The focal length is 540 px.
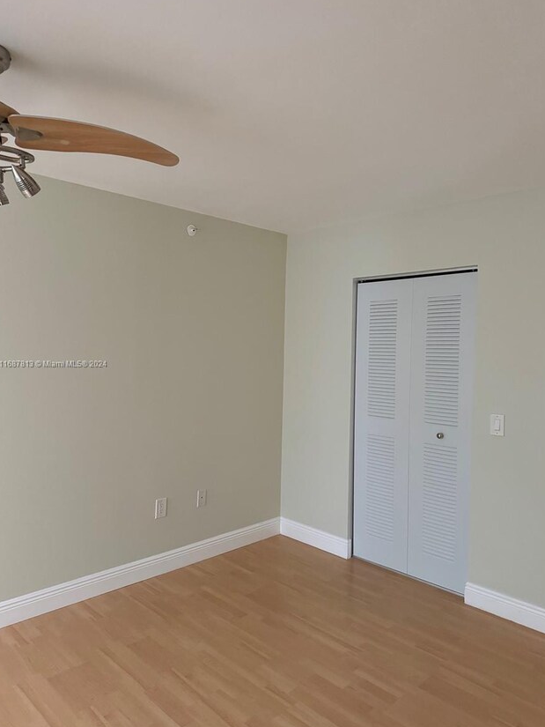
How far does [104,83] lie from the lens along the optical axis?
1.84 m

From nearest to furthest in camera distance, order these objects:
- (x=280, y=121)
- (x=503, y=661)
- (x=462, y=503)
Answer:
1. (x=280, y=121)
2. (x=503, y=661)
3. (x=462, y=503)

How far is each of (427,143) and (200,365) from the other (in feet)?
6.53

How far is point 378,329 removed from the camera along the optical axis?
360cm

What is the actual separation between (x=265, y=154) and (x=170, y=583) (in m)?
2.53

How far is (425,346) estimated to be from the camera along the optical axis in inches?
132

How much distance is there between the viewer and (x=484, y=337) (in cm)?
302

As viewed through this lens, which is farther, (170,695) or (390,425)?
(390,425)

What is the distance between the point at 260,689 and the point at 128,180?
256 cm

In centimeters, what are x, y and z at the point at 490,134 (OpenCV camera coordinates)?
(88, -92, 215)

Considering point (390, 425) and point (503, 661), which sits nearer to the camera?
point (503, 661)

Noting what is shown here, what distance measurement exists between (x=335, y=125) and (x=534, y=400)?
1750 mm

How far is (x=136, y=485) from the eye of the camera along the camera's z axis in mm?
3284

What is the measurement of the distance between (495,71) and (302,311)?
8.13ft

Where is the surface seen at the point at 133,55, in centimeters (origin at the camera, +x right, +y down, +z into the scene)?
(-43, -94, 165)

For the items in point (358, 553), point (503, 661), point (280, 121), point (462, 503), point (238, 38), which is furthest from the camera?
point (358, 553)

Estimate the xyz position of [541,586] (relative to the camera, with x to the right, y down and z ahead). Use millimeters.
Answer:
(1404, 1164, 2803)

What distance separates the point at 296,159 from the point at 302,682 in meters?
2.35

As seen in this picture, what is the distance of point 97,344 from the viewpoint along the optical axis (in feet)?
10.1

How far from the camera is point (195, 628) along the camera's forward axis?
2.80m

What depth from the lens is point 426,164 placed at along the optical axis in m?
2.51

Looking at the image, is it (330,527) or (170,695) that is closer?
(170,695)

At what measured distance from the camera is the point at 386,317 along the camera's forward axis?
3.56 metres
